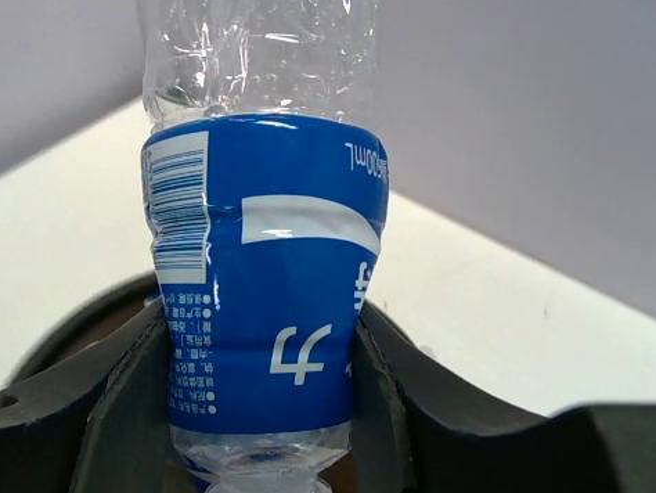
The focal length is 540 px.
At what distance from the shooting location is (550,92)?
1.774 feet

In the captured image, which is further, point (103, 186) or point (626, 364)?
point (103, 186)

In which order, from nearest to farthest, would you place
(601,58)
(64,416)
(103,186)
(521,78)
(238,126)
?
1. (64,416)
2. (238,126)
3. (601,58)
4. (521,78)
5. (103,186)

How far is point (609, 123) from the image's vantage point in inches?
20.74

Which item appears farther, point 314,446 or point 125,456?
point 314,446

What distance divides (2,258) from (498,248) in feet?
1.893

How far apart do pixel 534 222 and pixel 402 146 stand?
178 millimetres

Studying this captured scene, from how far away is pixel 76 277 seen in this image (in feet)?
1.887

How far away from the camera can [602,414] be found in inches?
1.42

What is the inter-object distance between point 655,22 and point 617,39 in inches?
1.12

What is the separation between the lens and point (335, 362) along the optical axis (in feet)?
0.387

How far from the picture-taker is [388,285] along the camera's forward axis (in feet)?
1.991

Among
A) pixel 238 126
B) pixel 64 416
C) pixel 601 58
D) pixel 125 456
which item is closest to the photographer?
pixel 64 416

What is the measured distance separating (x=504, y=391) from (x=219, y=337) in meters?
0.475

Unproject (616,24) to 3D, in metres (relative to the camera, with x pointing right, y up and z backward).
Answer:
(0.245, 0.190, -0.478)

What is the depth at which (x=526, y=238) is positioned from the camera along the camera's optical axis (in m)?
0.649

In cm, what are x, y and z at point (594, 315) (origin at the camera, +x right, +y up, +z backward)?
(28.7, -7.4, -60.5)

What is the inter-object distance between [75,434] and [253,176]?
60mm

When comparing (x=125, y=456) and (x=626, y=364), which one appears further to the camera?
(x=626, y=364)

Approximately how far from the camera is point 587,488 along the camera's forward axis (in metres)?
0.038

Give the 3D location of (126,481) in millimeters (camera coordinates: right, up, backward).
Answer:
(-35, -41, -92)

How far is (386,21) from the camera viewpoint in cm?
59.4

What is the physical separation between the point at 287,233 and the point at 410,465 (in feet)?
0.178
